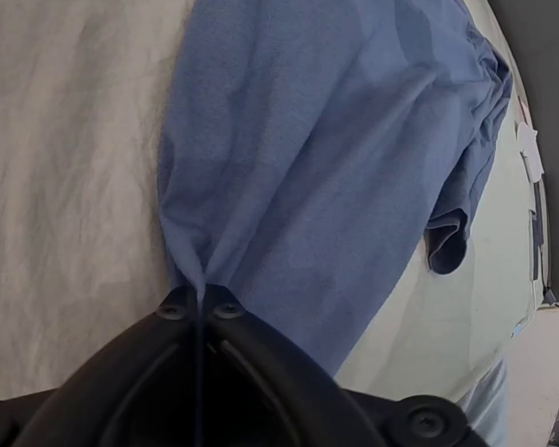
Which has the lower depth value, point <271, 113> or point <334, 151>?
point <271, 113>
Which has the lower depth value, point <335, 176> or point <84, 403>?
point <84, 403>
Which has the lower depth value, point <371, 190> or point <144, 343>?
point <144, 343>
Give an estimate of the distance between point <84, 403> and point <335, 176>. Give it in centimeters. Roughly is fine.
16
